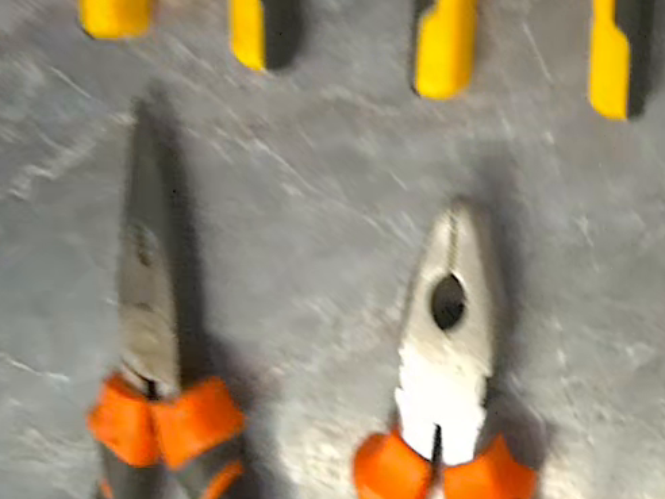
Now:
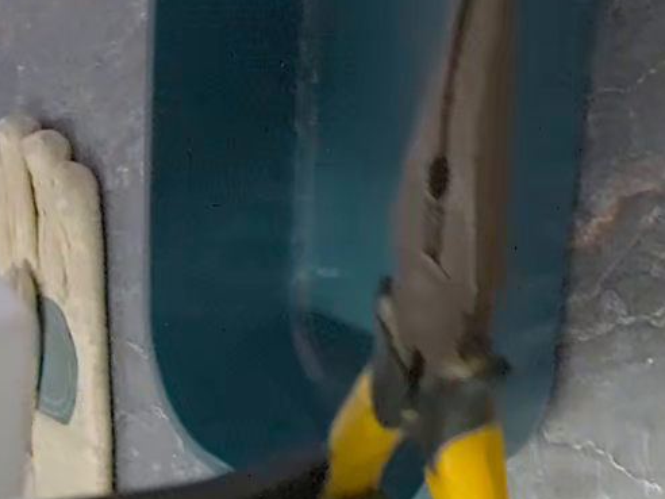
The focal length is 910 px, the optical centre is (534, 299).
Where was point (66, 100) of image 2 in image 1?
out of view
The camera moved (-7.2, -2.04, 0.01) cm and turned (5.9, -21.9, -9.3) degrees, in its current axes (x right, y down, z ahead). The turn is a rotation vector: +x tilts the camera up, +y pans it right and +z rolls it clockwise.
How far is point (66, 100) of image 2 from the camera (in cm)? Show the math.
In image 1: out of view, so can't triangulate
Depth ≈ 51.6 cm
